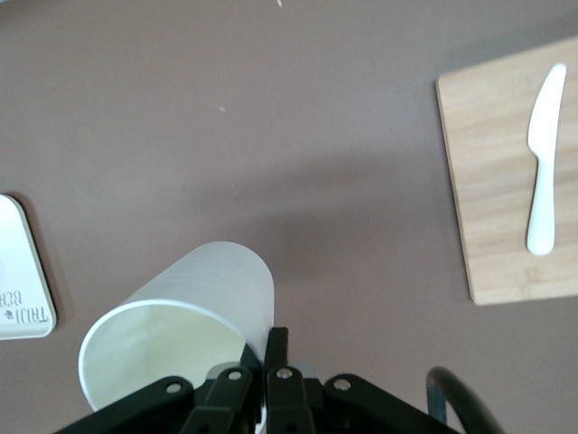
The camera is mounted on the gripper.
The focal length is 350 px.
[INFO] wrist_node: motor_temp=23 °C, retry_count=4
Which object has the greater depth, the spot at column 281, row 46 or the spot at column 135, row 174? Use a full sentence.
When the spot at column 281, row 46 and the spot at column 135, row 174 are compared by camera distance, the farther is the spot at column 135, row 174.

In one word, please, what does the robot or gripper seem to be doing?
Grasping

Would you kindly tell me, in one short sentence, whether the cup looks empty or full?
The cup looks empty.

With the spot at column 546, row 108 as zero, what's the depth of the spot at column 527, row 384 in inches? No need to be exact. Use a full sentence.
Depth-wise, the spot at column 527, row 384 exceeds the spot at column 546, row 108 by 3 in.

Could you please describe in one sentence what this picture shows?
A black gripper is at a pale cup on a grey-brown surface, with a light-coloured knife on a wooden board to the right and part of a white object with printed text on the left.

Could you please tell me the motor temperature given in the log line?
23 °C

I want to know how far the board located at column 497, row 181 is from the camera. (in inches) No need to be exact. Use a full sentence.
The camera is separated from the board located at column 497, row 181 by 13 in.

